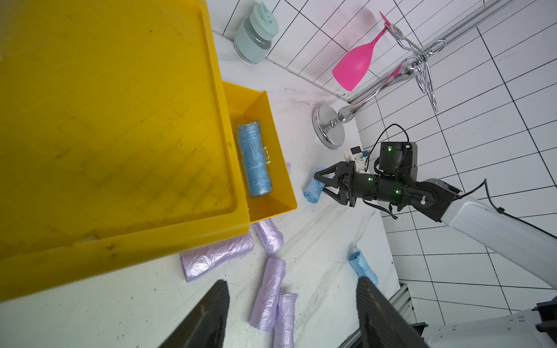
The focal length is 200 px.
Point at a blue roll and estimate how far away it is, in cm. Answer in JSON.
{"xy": [248, 133], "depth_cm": 30.1}
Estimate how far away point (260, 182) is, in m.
0.291
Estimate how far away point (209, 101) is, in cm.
14.4
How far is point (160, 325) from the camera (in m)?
0.254
